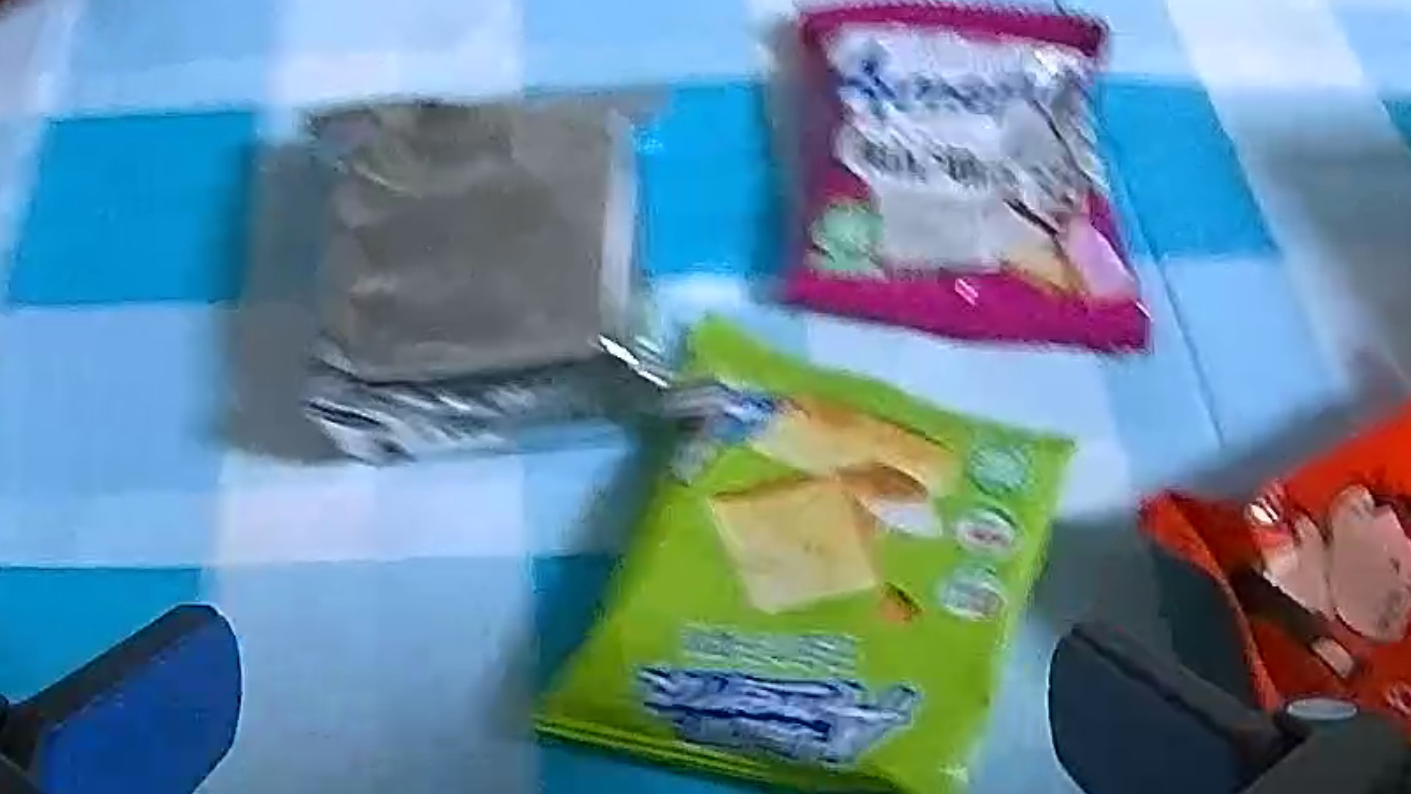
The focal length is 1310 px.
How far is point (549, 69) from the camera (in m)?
0.28
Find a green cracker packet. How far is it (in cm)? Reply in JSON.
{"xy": [811, 573], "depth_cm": 20.3}
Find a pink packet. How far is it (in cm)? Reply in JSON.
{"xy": [949, 168], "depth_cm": 25.5}
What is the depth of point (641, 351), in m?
0.21
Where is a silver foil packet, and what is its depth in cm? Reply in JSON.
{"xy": [447, 273], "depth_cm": 21.7}
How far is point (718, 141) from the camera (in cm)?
27.2
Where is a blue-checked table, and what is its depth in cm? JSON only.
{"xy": [67, 242], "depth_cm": 25.2}
